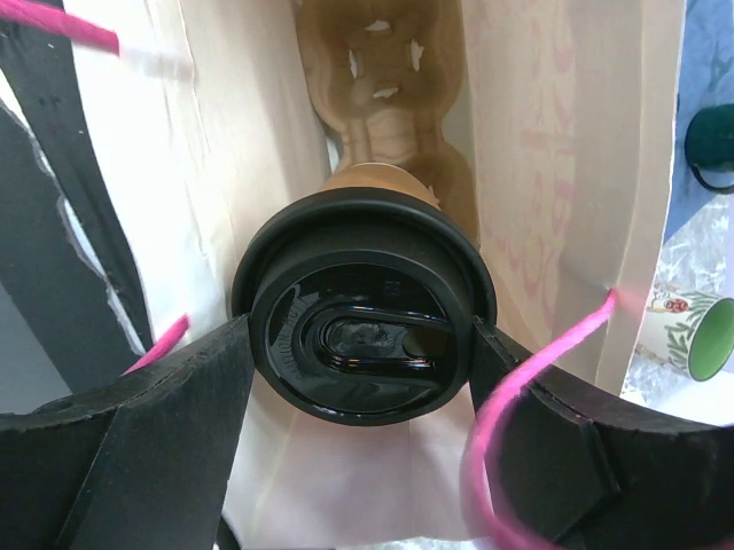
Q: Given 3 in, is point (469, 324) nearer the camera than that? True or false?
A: False
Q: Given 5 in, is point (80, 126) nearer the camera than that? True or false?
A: False
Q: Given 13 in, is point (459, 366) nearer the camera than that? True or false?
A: True
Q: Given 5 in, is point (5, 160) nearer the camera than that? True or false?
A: False
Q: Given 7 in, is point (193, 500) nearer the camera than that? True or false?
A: True
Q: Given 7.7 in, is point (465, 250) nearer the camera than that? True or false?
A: True
